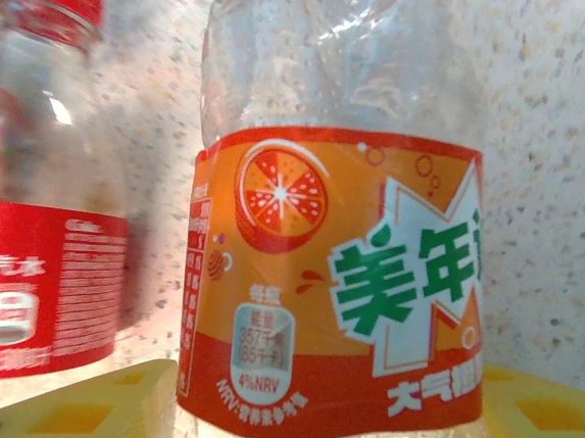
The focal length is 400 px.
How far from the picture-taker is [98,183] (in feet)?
0.426

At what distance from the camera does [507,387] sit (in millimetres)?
72

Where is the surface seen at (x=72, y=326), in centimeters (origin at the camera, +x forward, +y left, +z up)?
(11.2, 6.2, -3.0)

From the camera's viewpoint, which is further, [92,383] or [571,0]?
[571,0]

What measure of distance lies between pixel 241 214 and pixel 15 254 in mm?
75

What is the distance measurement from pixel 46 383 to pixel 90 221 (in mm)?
87

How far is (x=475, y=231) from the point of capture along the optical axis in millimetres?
65

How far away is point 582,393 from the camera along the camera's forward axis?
0.221 ft

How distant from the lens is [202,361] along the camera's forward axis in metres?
0.065

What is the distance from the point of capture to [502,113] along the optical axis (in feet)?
0.387

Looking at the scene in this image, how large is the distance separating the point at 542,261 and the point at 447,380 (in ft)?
0.228

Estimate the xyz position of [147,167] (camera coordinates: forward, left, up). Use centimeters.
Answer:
(15.6, 5.6, 2.0)

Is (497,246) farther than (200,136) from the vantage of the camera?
No

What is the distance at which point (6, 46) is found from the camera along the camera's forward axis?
13.3 centimetres

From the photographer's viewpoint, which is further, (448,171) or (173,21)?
(173,21)

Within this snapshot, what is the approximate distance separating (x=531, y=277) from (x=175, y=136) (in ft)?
0.426

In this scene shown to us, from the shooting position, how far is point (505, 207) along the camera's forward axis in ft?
0.376

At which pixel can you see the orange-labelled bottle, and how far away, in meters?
(333, 289), 0.059 meters
